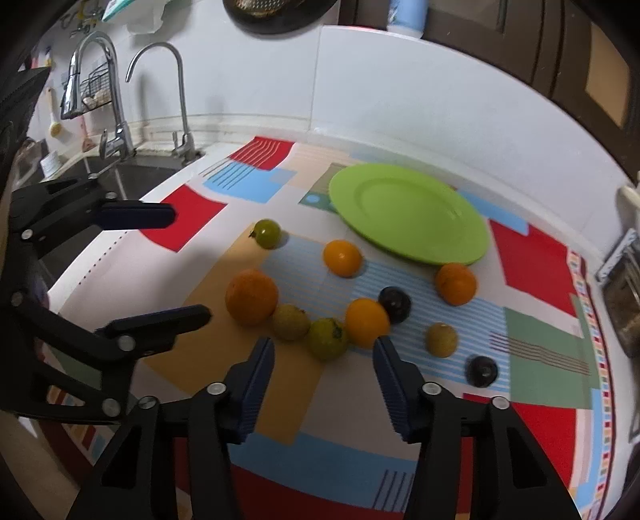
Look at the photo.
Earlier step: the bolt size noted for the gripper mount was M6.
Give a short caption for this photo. Robot gripper above scattered fruit in a kitchen
the large orange located at [251, 296] vs the sink located at [132, 173], which is further away the sink
Could you estimate how far the green plate located at [407, 211] is from the camera? around 30.2 centimetres
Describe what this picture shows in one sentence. Black gripper fingers reach over a kitchen surface with a colourful patterned covering, where a plate and an assortment of small round fruits are laid out near a sink.
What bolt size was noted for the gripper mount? The bolt size noted for the gripper mount was M6.
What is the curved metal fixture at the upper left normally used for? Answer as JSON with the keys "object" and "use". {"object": "faucet", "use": "supplying running water at the sink"}
